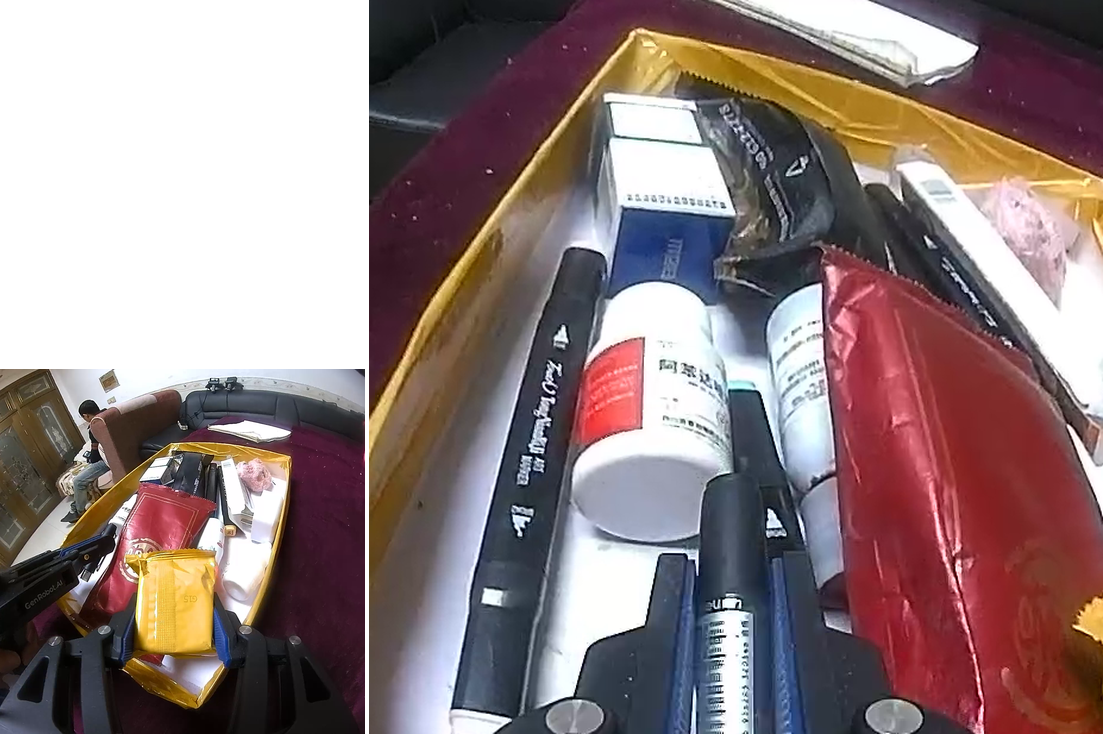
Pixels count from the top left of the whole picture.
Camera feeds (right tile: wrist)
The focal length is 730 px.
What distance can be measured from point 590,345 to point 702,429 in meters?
0.046

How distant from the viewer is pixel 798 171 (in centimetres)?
22.7

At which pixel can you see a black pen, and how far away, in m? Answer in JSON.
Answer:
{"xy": [730, 646], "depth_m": 0.104}

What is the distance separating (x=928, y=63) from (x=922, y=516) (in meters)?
0.426

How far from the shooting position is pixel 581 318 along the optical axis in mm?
181

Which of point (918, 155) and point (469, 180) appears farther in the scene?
point (918, 155)

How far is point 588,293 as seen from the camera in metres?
0.190

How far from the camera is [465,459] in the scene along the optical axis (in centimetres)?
15.7

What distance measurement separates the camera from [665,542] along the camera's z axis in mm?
157

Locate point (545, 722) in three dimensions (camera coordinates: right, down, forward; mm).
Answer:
(-22, 41, 75)

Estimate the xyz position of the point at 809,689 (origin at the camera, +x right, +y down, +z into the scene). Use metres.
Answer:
(0.009, 0.040, 0.084)

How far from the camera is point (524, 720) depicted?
0.075 m

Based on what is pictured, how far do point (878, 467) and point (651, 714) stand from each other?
68 mm

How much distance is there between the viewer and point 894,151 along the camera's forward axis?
30.4 cm

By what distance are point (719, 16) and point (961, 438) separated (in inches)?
15.15

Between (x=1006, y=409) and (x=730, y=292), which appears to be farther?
(x=730, y=292)

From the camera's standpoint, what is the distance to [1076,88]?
0.570m
